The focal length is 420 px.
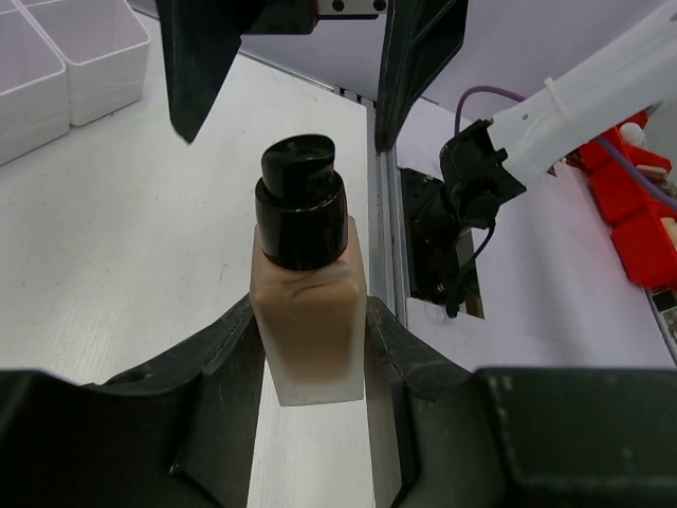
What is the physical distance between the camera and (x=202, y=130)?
1.535 feet

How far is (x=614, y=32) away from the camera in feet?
1.925

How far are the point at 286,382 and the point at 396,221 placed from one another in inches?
15.70

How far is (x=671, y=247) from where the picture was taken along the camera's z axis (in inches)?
25.31

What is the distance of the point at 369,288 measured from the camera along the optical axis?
451mm

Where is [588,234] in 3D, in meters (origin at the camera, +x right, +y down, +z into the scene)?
(0.451, -0.041, 0.719)

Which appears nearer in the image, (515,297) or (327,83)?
(515,297)

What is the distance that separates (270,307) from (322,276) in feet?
0.054

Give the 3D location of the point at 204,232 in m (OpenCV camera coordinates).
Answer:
(-0.121, -0.025, 0.401)

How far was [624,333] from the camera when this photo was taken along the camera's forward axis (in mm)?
609

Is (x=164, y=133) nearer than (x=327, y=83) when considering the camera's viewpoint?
Yes

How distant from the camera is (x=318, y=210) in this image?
98 mm

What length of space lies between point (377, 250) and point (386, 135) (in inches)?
13.43

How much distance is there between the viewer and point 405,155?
60.3 centimetres

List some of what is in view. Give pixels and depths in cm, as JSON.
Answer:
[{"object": "white tray", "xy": [101, 86], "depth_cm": 38.6}]

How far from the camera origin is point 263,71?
0.571 m

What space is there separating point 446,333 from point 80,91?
43.5 centimetres

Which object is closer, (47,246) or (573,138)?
(47,246)
